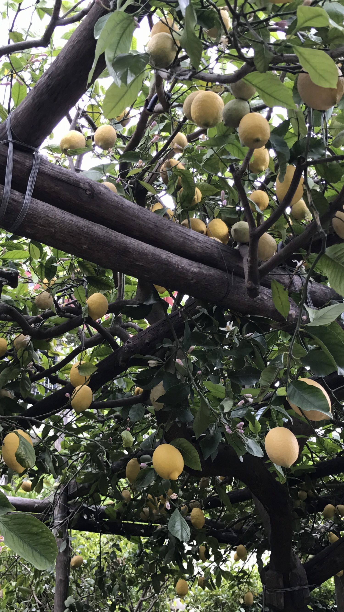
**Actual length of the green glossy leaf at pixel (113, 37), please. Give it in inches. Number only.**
4.6

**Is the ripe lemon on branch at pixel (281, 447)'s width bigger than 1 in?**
Yes

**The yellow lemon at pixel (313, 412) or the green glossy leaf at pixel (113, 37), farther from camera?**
yellow lemon

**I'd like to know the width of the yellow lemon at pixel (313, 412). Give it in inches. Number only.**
3.0

